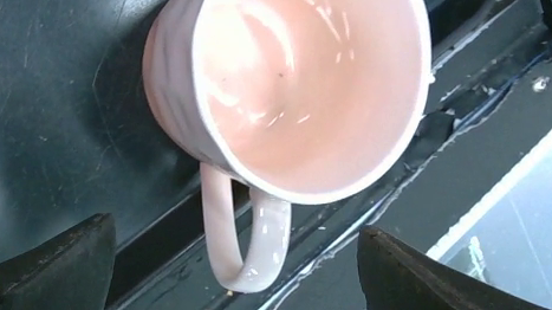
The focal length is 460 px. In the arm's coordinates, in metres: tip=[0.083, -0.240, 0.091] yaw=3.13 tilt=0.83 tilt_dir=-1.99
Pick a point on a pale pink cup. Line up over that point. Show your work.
Pale pink cup: at (289, 58)
Where the gripper would land: (169, 192)
Offset right in the image ≈ 0.048 m
Offset up in the image ≈ 0.064 m
Image right, in the arm's axes = (cos(yaw), sin(yaw)) = (cos(3.13), sin(3.13)) = (-1.000, 0.012)
Image up, in the arm's axes = (-sin(yaw), cos(yaw)) = (-0.012, -1.000)
Move = offset right × image right + offset up × image up = 0.048 × (-1.000, 0.012) + 0.064 × (-0.012, -1.000) = (-0.049, -0.063) m
Target = tip + move = (0.083, -0.240) + (-0.049, -0.063) = (0.034, -0.303) m
Distance to move = √((-0.049)² + (-0.063)²) = 0.080 m
Lined up already (within 0.02 m)? 0.080 ≥ 0.02, so no
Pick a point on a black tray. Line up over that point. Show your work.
Black tray: at (7, 1)
Where the gripper would land: (169, 192)
Offset right in the image ≈ -0.068 m
Offset up in the image ≈ 0.081 m
Image right, in the arm's axes = (cos(yaw), sin(yaw)) = (cos(3.13), sin(3.13)) = (-1.000, 0.012)
Image up, in the arm's axes = (-sin(yaw), cos(yaw)) = (-0.012, -1.000)
Move = offset right × image right + offset up × image up = -0.068 × (-1.000, 0.012) + 0.081 × (-0.012, -1.000) = (0.067, -0.082) m
Target = tip + move = (0.083, -0.240) + (0.067, -0.082) = (0.150, -0.322) m
Distance to move = √(0.067² + (-0.082)²) = 0.106 m
Lined up already (within 0.02 m)? 0.106 ≥ 0.02, so no
